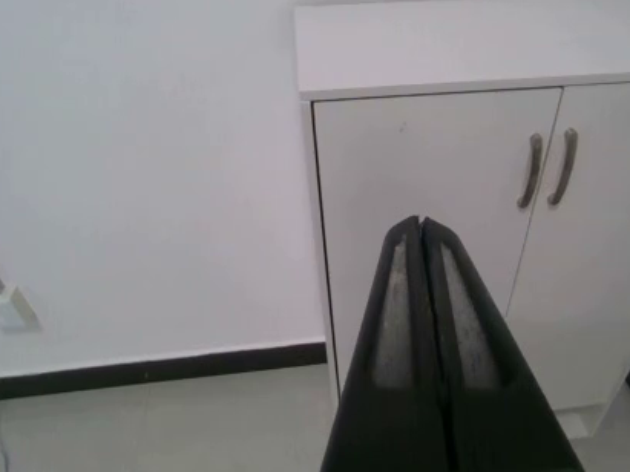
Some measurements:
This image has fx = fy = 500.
Input: From where this photo was taken, how far away is point (x=547, y=322)? Report lengths in millimetres. Number only.
Output: 810
Input: What's the camera's distance to point (x=129, y=173)? Report lengths in millimetres. Number only.
Output: 957
Input: Point (x=195, y=316) is how far from the camera? Report lengths in millimetres. Number only.
Output: 1199
Input: Compare point (x=613, y=362) with point (x=16, y=388): which one is closer to the camera?
Output: point (x=613, y=362)
Input: Point (x=311, y=374) is how far from the camera? Report lengths in millimetres. Number only.
Output: 1303
Input: What's the range from the camera to point (x=118, y=321)? Report lengths in millimetres. Number only.
Output: 1195
Input: Based on this photo, what's the distance between point (x=16, y=388) and point (x=195, y=316)? Report lengths in millimetres. Number only.
Output: 497
Input: Distance of point (x=118, y=321) relative to point (x=547, y=322)? Report lengths in millimetres. Number only.
Output: 923
